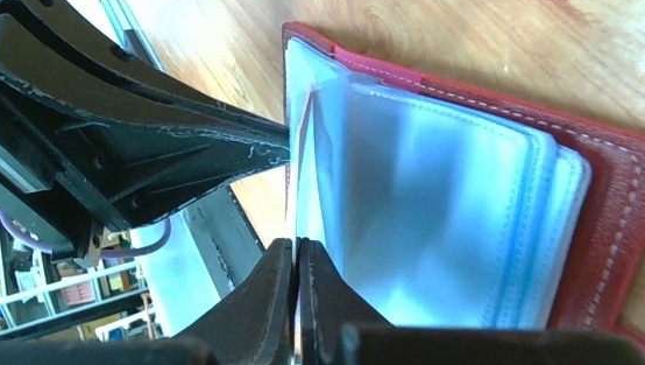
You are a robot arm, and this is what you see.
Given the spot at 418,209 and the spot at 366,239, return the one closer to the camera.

the spot at 418,209

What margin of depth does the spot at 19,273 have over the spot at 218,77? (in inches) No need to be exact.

145 inches

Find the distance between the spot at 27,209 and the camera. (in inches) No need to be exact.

7 inches

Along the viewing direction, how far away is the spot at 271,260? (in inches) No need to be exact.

5 inches

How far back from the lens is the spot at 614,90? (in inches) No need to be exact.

4 inches

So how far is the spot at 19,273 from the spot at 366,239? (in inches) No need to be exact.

184 inches

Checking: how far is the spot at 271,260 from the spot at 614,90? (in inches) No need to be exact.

3 inches

